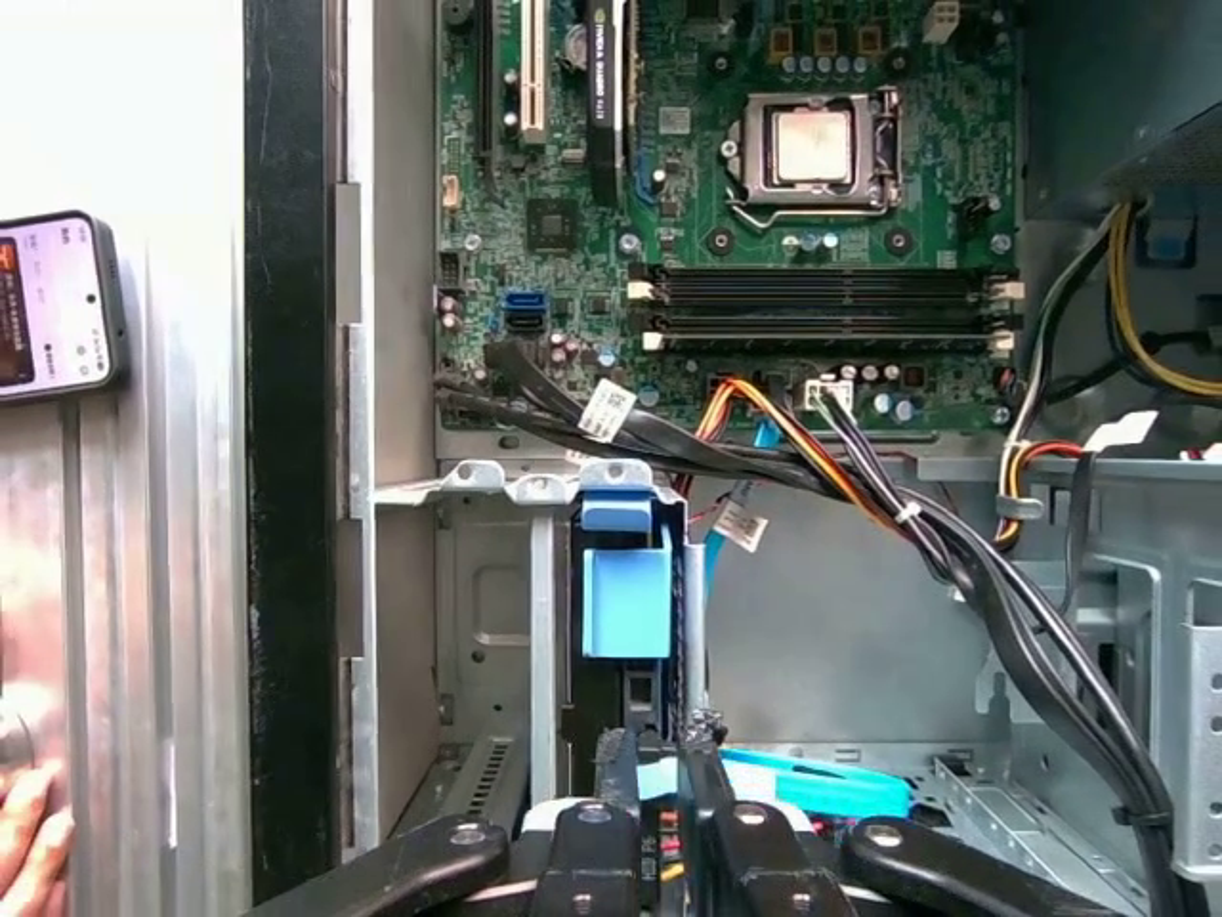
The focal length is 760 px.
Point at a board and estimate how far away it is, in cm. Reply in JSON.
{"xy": [961, 85], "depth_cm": 31.6}
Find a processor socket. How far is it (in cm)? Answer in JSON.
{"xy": [821, 153], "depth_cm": 31.2}
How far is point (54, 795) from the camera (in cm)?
34.5
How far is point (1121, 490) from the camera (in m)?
0.25
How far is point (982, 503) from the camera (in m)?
0.33
